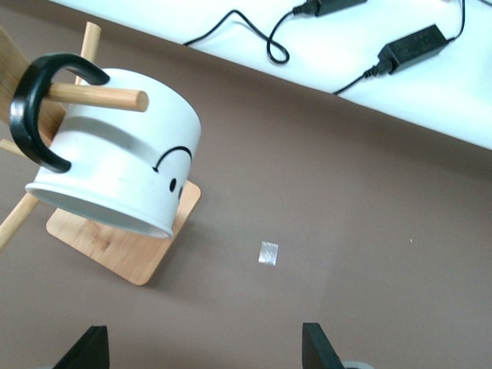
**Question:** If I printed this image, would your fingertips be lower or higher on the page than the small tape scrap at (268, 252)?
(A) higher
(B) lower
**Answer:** B

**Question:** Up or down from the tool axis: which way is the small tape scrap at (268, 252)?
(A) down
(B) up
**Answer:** A

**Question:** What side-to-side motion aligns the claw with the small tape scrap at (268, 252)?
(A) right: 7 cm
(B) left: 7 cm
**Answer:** A

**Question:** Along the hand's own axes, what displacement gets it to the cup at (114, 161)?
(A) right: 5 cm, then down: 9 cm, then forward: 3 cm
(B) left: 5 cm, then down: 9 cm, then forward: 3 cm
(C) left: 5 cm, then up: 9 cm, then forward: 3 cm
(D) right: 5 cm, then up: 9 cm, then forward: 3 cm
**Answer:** C

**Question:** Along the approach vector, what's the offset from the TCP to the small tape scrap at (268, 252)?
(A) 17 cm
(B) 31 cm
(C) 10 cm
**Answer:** B

